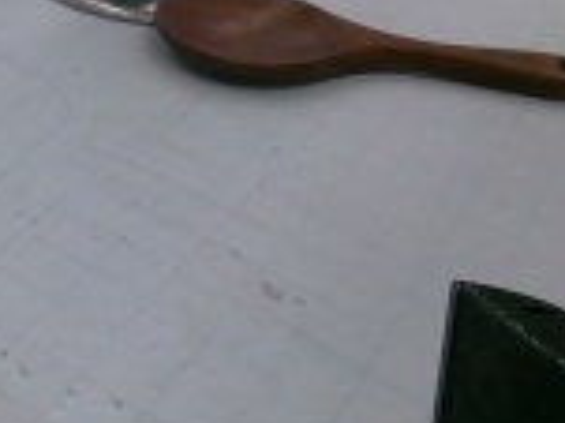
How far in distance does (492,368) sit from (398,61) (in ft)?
1.09

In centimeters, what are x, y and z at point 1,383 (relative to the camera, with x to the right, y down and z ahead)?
(-8.4, 5.1, 23.1)

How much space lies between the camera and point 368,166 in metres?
0.36

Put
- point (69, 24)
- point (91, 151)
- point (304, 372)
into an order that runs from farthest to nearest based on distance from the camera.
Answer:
point (69, 24)
point (91, 151)
point (304, 372)

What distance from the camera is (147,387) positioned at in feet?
0.80

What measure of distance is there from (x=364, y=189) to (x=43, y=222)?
0.435ft

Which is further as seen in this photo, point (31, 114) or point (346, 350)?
point (31, 114)

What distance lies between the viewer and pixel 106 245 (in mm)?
286

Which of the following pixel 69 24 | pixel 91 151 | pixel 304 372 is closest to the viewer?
pixel 304 372

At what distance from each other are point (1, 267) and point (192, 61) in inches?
5.90

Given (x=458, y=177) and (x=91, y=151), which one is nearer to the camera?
(x=91, y=151)

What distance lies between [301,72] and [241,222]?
106 millimetres

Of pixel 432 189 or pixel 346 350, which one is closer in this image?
pixel 346 350

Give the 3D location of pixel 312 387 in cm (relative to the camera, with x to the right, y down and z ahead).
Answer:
(0.9, 5.6, 25.9)

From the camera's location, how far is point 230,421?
0.24 m

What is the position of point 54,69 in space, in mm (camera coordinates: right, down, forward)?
(-104, -65, 364)

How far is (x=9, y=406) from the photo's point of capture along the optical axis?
0.23m

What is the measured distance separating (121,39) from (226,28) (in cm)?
5.0

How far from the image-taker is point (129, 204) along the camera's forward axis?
306mm

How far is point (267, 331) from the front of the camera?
0.896 ft

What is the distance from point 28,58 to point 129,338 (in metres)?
0.17

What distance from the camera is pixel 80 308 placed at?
0.26m

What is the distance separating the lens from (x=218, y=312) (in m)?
0.28
